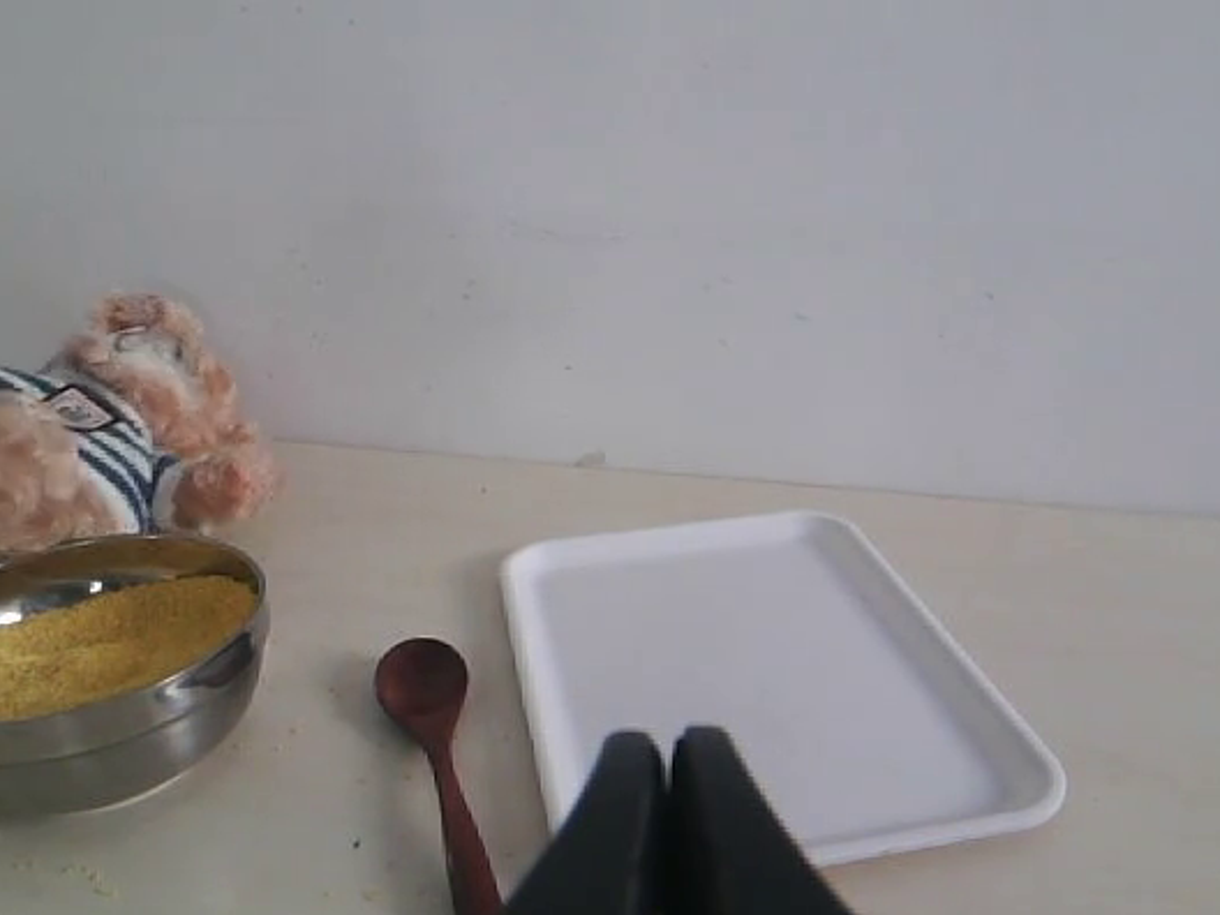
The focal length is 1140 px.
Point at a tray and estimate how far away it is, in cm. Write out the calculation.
Pixel: (768, 629)
Edges: (530, 721), (977, 668)
Apparent size = √((977 − 530)² + (721 − 668)²) = 450 px
Actual size ≈ 20.1 cm
Depth = focal length × actual size / apparent size = 1140 × 20.1 / 450 = 50.9 cm
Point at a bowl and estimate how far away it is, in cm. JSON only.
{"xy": [102, 752], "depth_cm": 40.5}
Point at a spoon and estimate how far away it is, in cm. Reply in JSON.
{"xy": [419, 675], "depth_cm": 50.4}
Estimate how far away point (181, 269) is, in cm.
74.1
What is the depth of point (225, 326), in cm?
75.4
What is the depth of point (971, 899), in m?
0.400
